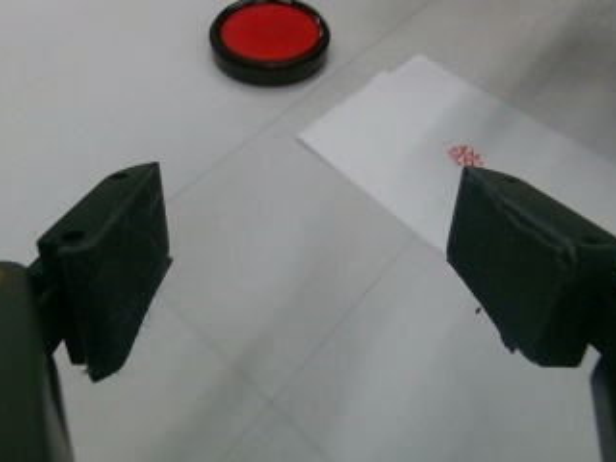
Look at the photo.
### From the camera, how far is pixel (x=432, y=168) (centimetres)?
I'd say 20.7 centimetres.

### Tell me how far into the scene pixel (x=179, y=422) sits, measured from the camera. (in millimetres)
It's 138 millimetres away.

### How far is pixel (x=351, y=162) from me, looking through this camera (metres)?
Depth: 0.205 metres.

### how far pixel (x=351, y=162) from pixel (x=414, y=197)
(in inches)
About 1.3 inches.

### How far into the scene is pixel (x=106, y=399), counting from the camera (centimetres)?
Depth: 14.0 centimetres.

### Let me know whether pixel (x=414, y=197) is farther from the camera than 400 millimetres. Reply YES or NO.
NO

